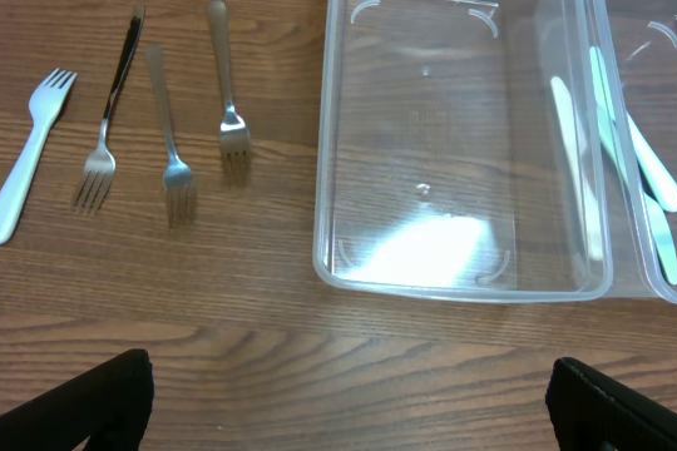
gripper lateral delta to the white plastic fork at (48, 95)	25.7 centimeters left
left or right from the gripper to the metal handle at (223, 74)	left
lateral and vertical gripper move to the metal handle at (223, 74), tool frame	11.6 centimeters left, then 3.4 centimeters up
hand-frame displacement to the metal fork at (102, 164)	20.7 centimeters left, then 2.9 centimeters down, then 25.2 centimeters forward
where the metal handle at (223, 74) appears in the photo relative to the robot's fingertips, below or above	above
